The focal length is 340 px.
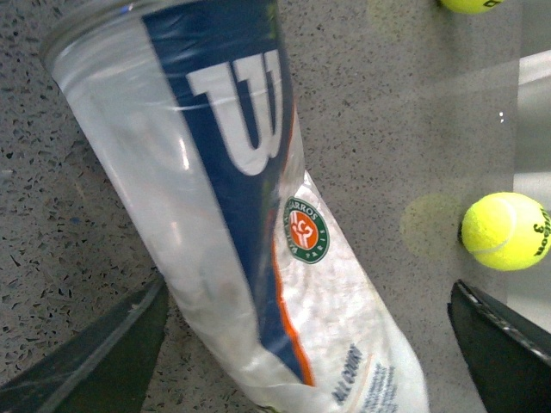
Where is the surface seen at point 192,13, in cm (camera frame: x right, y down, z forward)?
(-1.9, -4.5, 7.8)

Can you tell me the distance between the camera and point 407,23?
26.0cm

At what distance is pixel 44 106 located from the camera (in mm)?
121

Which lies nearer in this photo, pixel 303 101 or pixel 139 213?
pixel 139 213

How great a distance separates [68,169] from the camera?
0.412 ft

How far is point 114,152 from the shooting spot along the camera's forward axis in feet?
0.290

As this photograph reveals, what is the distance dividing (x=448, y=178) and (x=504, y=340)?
254 millimetres

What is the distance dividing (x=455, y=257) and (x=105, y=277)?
0.295 m

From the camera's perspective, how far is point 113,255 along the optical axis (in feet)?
0.444

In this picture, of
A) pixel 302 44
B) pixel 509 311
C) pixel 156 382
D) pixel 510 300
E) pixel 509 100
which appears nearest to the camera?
pixel 509 311

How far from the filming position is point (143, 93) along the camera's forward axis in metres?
0.081

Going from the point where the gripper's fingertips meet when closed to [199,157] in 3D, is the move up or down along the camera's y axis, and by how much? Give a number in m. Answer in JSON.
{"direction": "up", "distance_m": 0.036}

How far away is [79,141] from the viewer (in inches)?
5.01

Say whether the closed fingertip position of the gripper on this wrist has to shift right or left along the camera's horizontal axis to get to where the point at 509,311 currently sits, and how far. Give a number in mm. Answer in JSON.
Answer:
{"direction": "right", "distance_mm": 49}

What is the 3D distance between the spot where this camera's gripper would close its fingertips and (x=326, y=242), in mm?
54

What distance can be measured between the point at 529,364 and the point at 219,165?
8.5cm

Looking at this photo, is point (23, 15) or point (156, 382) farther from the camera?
point (156, 382)

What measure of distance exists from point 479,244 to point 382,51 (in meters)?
0.181

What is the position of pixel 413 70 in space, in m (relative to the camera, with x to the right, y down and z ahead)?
(0.108, -0.110, 0.267)

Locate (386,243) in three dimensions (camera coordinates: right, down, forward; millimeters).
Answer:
(81, 24, 249)

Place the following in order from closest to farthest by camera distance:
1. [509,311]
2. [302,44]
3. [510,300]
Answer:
[509,311]
[302,44]
[510,300]

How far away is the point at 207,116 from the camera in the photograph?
0.086 metres

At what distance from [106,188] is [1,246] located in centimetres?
3.9

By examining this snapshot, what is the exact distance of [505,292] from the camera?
39.3 centimetres

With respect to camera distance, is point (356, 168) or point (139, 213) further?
point (356, 168)

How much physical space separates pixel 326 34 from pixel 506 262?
235 mm

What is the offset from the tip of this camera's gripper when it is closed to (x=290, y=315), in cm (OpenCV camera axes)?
(-0.3, 1.3, 1.7)
